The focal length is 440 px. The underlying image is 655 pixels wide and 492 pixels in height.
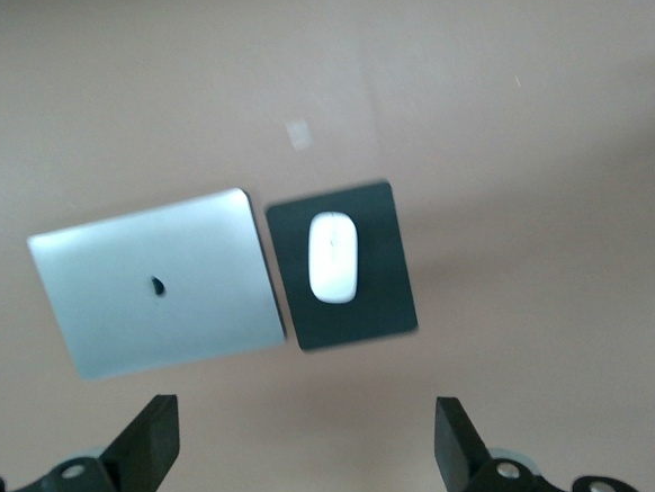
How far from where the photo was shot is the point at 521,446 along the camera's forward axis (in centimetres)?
60.8

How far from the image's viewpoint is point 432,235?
0.548 m

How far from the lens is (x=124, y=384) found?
631mm

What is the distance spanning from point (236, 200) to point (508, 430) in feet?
1.593

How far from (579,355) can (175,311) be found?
0.543 metres

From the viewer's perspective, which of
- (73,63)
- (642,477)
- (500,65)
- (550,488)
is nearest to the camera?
(550,488)

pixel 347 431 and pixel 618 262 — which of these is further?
pixel 347 431

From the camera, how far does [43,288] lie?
60.6cm

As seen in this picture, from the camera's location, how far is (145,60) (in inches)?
20.66

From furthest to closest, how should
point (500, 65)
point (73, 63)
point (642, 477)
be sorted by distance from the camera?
point (642, 477)
point (73, 63)
point (500, 65)

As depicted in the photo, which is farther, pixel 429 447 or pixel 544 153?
pixel 429 447

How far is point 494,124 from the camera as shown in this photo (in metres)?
0.512

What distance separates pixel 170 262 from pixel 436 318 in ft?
1.169

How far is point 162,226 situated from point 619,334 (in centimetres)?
61.1

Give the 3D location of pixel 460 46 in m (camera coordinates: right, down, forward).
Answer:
(0.154, -0.229, 0.495)

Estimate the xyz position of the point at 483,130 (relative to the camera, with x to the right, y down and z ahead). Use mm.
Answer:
(186, -138, 514)

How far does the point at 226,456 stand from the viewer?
64.7 cm

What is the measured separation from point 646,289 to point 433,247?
0.277 meters

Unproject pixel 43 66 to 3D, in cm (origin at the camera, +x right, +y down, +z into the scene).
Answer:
(-34.9, -22.0, 53.6)

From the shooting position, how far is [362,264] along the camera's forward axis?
563 mm

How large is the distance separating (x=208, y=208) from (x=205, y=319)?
151 mm

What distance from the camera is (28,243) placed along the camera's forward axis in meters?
0.591
